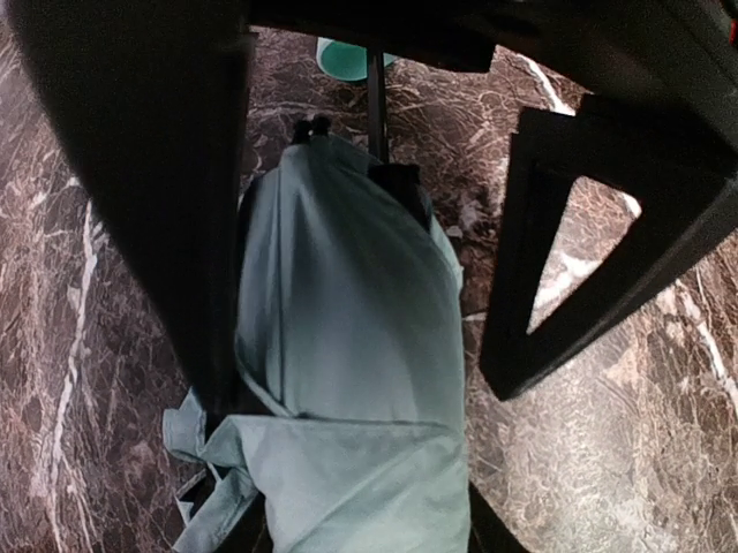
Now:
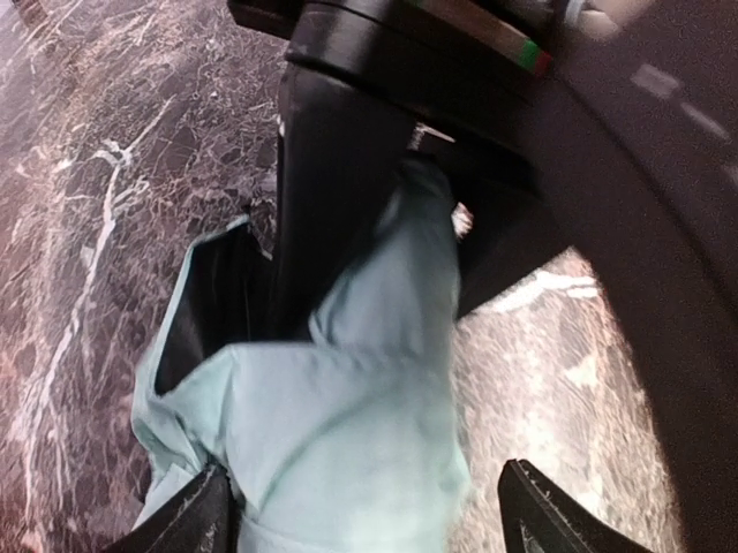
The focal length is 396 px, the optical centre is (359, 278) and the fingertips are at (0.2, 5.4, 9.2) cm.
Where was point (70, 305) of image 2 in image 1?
[66, 353]
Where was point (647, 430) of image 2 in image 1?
[692, 421]
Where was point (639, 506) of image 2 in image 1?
[685, 503]
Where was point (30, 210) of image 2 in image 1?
[13, 253]
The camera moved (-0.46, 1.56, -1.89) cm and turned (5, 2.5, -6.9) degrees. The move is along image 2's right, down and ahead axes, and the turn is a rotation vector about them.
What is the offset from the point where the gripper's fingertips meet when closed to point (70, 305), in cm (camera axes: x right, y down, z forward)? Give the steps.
Same point in image 1: (66, 353)
Lens distortion: large, but it mostly cancels out here
With the camera's turn undone = (66, 353) rotated by (-5, -2.5, 6.9) degrees = (23, 354)
Parallax in y = 354 - 305 = 49 px
Pixels from centre = 354 - 278 = 76 px
Depth = (focal length * move down - pixels from centre * move ahead) / parallax = (396 * 1.56 - 76 * (-1.89)) / 49 = (617.76 - (-143.64)) / 49 = 761.4 / 49 = 15.5 cm
Right of the camera: about -13.9 cm
Down from the camera: about 1.3 cm
Offset = (right, down, depth) - fingertips = (-13.9, 1.3, 15.5) - (0.2, 5.4, 9.2) = (-14.1, -4.1, 6.3) cm
Would the fingertips close on that exact spot? no
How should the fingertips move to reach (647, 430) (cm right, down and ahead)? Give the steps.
Same point in image 1: (692, 421)
Lens distortion: too large to triangulate
Estimated depth: about 12.3 cm
Right of the camera: about 11.7 cm
Down from the camera: about 6.2 cm
Offset = (right, down, depth) - fingertips = (11.7, 6.2, 12.3) - (0.2, 5.4, 9.2) = (11.5, 0.8, 3.1) cm
Would the fingertips close on that exact spot? no
